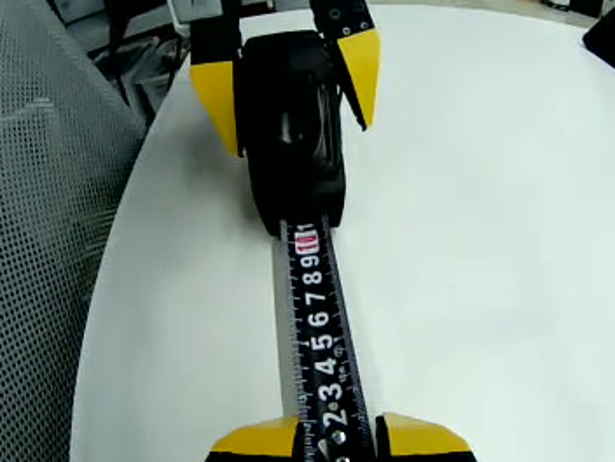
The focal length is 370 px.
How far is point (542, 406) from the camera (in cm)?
12.7
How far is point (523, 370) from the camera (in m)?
0.14
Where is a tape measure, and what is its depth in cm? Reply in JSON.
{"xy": [325, 370], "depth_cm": 12.7}
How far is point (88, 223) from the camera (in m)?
0.21
